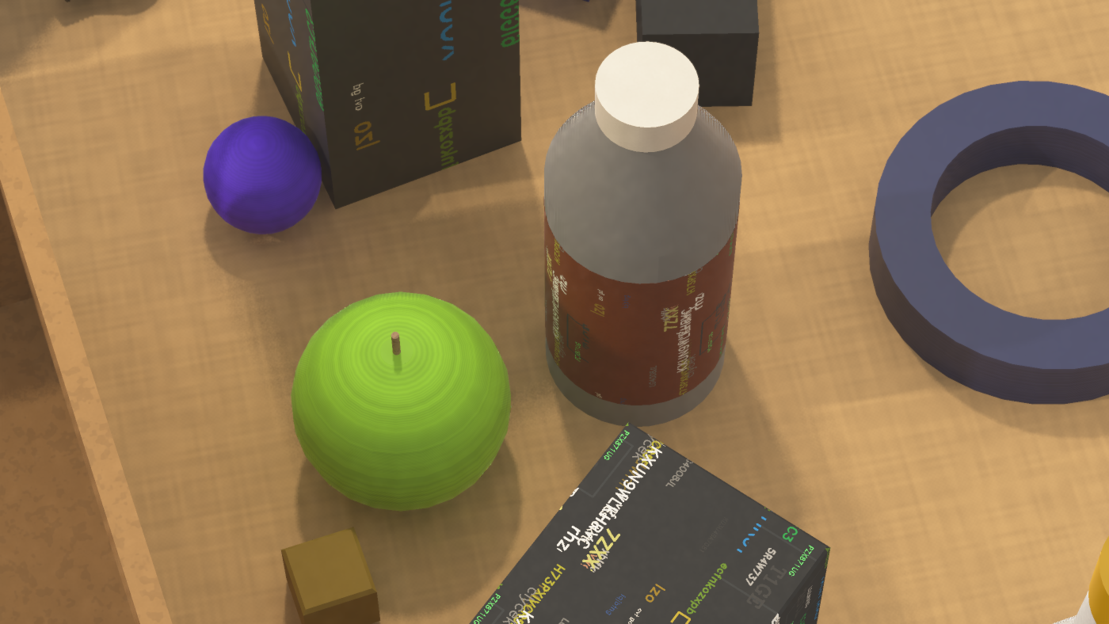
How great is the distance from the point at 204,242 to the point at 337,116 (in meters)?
0.07

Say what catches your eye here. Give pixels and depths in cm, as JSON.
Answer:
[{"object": "ball", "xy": [262, 175], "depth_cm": 99.3}]

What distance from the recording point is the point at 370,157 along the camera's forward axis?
1011 millimetres

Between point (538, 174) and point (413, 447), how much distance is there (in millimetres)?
148

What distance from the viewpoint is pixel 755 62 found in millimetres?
1028

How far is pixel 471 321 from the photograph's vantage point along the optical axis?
94.9 centimetres

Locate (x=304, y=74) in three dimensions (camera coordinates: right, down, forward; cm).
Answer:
(-8.2, -7.8, 98.7)

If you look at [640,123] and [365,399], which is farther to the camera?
[365,399]

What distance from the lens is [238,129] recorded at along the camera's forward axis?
100.2 cm

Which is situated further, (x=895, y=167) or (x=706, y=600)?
(x=895, y=167)

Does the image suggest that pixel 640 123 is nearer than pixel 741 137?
Yes

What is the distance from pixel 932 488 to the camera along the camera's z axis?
3.202ft

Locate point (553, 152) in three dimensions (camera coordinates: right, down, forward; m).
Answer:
(0.000, -0.048, 0.908)

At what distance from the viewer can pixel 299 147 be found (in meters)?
1.00

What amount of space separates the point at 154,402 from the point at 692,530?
0.869ft

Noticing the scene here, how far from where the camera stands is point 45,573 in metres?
0.96

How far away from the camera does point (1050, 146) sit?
1028 mm

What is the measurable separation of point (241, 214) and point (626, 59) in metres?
0.18
